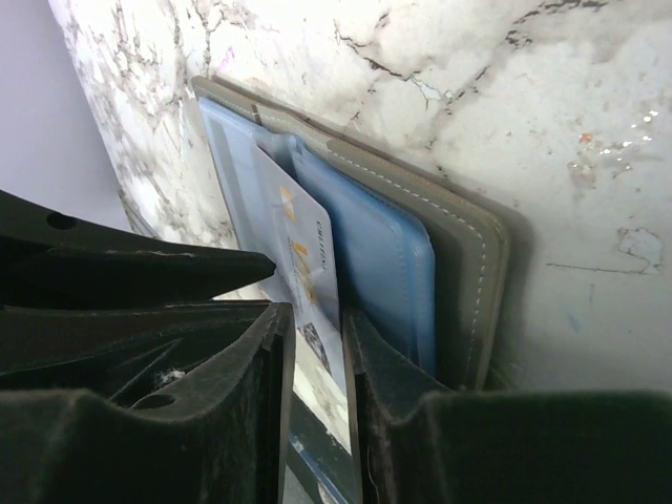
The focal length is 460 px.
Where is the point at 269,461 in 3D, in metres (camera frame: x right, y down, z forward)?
(-0.014, 0.043, 0.094)

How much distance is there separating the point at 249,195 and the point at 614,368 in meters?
0.137

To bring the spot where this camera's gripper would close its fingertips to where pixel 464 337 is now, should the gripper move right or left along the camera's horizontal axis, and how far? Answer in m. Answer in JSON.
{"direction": "right", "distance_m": 0.036}

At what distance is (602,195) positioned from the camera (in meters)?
0.071

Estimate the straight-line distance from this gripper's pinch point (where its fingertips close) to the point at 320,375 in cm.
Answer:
8.2

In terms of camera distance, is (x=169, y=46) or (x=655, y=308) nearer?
(x=655, y=308)

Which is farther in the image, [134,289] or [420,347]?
[134,289]

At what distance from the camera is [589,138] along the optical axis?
0.070m

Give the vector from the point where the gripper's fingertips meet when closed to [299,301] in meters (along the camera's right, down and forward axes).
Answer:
(-0.009, 0.000, 0.031)

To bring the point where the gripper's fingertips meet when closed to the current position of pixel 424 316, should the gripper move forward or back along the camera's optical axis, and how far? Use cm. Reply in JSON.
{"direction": "back", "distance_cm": 4.0}

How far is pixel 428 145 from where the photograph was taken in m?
0.099

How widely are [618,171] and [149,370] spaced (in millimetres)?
160

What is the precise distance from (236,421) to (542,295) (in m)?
0.062

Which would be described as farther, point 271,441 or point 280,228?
point 280,228

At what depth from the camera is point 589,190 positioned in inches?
2.87

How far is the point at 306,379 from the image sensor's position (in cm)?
24.6

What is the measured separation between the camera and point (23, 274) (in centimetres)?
16.3

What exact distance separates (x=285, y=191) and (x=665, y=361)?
0.107 meters

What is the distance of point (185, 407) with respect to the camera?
66mm

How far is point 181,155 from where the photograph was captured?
11.45 inches

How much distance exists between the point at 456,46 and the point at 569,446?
2.90 inches

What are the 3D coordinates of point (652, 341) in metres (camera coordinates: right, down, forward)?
(0.051, 0.015, 0.073)

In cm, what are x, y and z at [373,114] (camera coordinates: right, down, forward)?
(0.9, -3.4, 11.2)

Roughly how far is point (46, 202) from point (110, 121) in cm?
25.4

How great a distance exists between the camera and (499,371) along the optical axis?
10.8 centimetres

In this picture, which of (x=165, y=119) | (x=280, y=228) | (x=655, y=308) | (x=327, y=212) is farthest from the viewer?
(x=165, y=119)

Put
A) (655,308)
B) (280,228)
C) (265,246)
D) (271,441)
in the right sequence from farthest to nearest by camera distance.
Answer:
(265,246) > (280,228) > (271,441) > (655,308)
